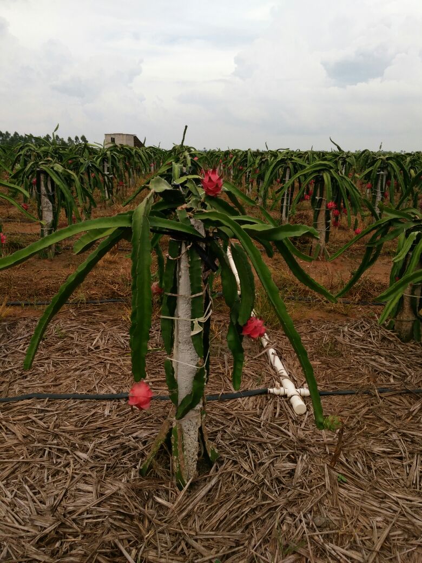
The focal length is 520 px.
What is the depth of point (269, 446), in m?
3.103
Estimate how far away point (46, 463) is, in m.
2.964
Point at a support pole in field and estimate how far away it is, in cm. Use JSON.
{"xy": [185, 372], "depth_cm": 272.9}
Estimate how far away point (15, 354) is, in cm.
391.2
